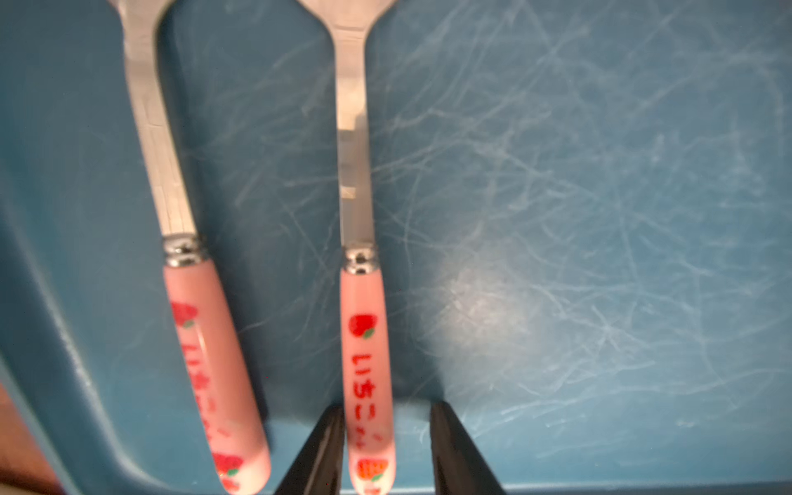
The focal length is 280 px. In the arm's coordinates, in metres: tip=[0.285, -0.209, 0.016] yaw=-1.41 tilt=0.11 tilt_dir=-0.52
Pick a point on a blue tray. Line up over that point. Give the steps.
Blue tray: at (581, 152)
Spot straight below the gripper: (391, 409)
Error right in the image ≈ 0.048 m
Error up in the image ≈ 0.078 m
Image right, in the arm's axes = (cos(yaw), sin(yaw)) = (cos(-1.41), sin(-1.41)) = (0.160, -0.987)
Image up, in the arm's axes = (-sin(yaw), cos(yaw)) = (0.987, 0.160)
Move = error right · image right + error up · image up = 0.048 · (0.160, -0.987) + 0.078 · (0.987, 0.160) = (0.085, -0.035) m
Target = tip + move = (0.285, -0.209) + (0.085, -0.035) = (0.370, -0.244) m
Length of the move = √(0.085² + (-0.035)²) = 0.092 m
Lined up before the move (within 0.02 m)? 0.092 ≥ 0.02, so no
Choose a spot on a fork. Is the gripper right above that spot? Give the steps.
Fork: at (201, 315)
Spot straight below the gripper: (391, 409)
Error right in the image ≈ -0.049 m
Error up in the image ≈ 0.041 m
Image right, in the arm's axes = (cos(yaw), sin(yaw)) = (cos(-1.41), sin(-1.41)) = (0.160, -0.987)
Image up, in the arm's axes = (-sin(yaw), cos(yaw)) = (0.987, 0.160)
Move = error right · image right + error up · image up = -0.049 · (0.160, -0.987) + 0.041 · (0.987, 0.160) = (0.033, 0.055) m
Target = tip + move = (0.285, -0.209) + (0.033, 0.055) = (0.318, -0.154) m
Length of the move = √(0.033² + 0.055²) = 0.064 m
Lined up (within 0.02 m)? 0.064 ≥ 0.02, so no
